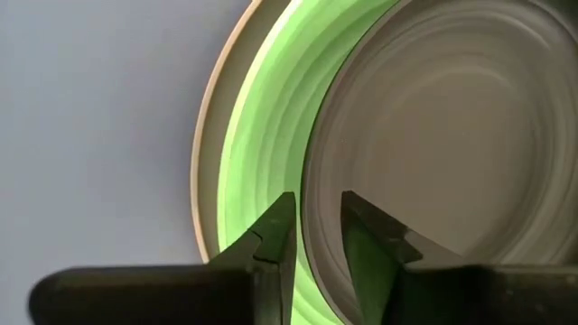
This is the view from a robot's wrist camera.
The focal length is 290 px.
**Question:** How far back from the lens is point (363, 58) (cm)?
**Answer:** The depth is 12.7cm.

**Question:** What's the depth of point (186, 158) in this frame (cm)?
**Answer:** Its depth is about 13.8cm.

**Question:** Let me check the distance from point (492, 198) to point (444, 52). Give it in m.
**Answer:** Somewhere around 0.091m.

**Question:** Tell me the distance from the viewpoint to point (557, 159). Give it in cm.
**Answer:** The camera is 17.1cm from point (557, 159).

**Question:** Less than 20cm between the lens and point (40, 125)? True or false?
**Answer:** True

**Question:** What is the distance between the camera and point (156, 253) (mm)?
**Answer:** The camera is 143mm from point (156, 253).

